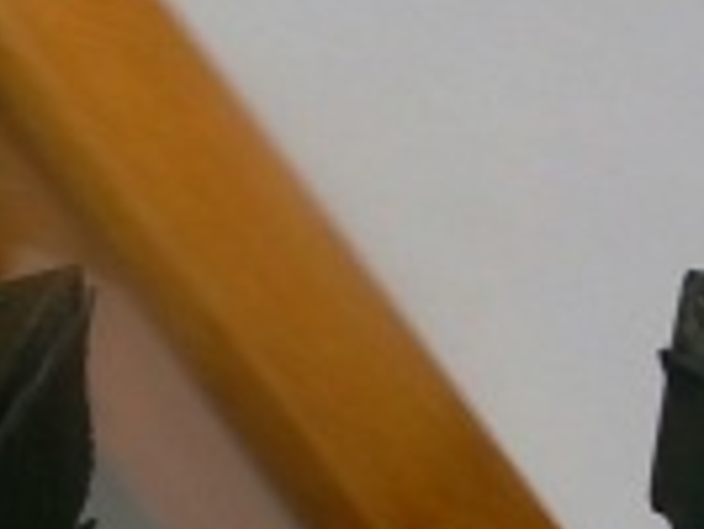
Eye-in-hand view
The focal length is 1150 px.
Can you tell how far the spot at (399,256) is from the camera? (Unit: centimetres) 34.8
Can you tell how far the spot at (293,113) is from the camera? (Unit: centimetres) 39.4
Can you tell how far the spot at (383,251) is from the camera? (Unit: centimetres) 34.9
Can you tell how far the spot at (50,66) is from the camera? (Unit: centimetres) 12.3
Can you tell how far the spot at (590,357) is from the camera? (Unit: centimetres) 32.6
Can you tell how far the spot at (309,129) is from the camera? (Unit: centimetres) 38.8
